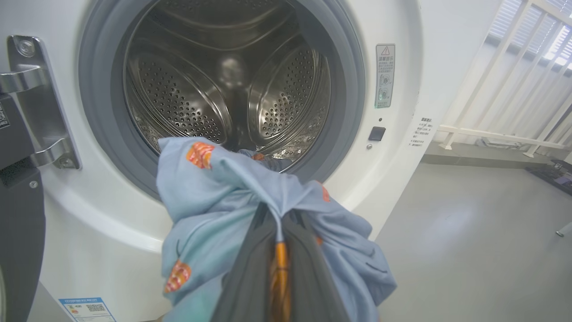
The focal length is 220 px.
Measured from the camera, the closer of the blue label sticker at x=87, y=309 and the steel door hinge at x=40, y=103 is the steel door hinge.
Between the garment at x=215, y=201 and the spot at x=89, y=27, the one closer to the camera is the garment at x=215, y=201.
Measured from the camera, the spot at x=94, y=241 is 0.29 m away.
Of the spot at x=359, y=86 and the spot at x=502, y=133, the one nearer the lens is the spot at x=359, y=86.
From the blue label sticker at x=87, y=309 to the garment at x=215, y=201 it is 0.48 m.
